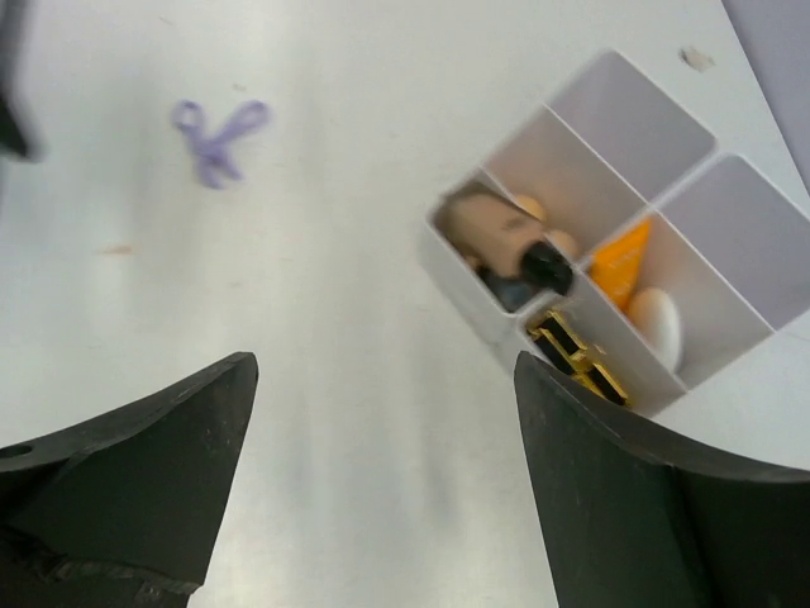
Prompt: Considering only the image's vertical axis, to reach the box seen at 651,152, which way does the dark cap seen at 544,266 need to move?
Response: up

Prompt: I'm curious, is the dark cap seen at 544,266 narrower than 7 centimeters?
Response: yes

